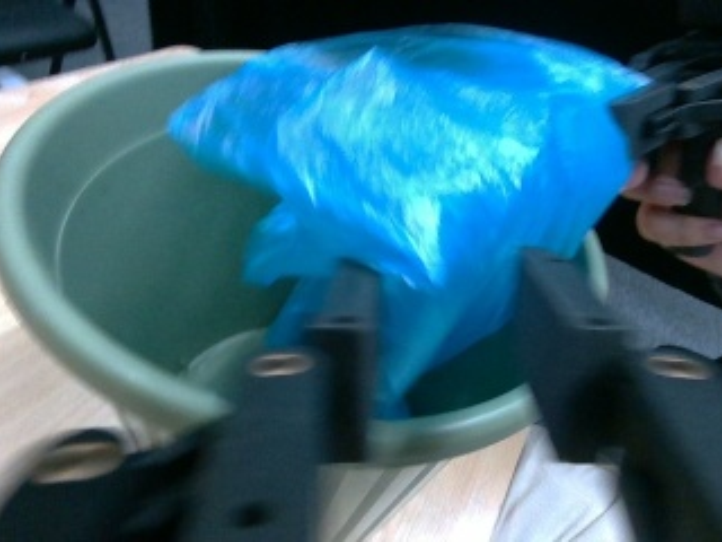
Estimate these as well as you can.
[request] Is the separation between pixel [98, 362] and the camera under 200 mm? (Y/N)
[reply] Y.
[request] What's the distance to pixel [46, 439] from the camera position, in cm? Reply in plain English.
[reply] The camera is separated from pixel [46, 439] by 29.5 cm.
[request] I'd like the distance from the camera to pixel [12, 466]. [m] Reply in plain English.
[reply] Relative to the camera, pixel [12, 466] sits at a depth of 0.282 m.
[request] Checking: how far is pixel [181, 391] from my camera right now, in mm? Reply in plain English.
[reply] Pixel [181, 391] appears at a camera distance of 111 mm.
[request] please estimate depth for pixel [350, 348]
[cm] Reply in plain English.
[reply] The range from the camera to pixel [350, 348] is 7.8 cm.
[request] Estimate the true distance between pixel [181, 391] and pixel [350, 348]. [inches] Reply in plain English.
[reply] Pixel [181, 391] and pixel [350, 348] sit about 2.0 in from each other.
